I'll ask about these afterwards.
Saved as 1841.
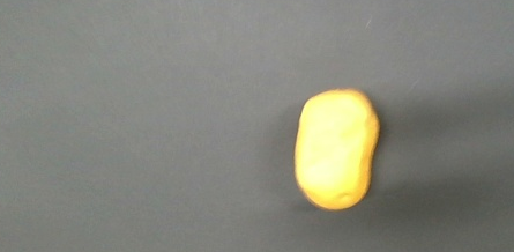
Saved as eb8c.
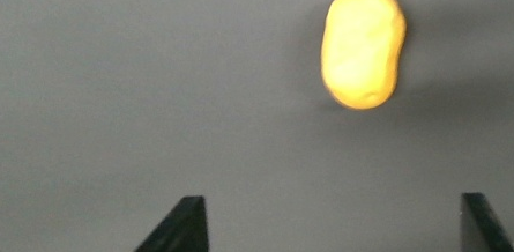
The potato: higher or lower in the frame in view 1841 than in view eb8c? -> lower
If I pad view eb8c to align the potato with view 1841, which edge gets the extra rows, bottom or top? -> top
